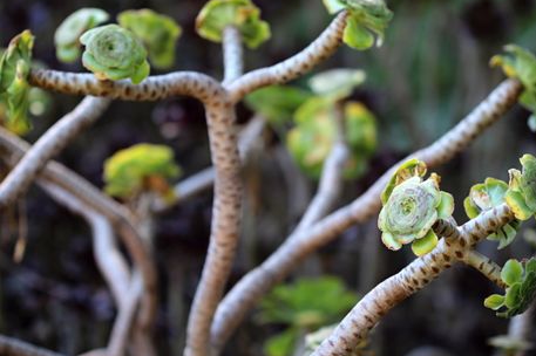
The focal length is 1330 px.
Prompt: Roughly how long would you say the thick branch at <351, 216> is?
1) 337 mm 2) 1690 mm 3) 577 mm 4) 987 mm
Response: 1

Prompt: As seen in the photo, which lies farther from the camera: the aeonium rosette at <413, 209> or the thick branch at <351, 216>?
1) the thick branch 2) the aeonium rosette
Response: 1

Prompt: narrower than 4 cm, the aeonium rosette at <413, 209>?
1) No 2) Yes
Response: 1

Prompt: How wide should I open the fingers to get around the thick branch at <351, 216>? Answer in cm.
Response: 1.7 cm

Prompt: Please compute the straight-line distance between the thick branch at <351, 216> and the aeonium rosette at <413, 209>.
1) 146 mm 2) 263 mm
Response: 2

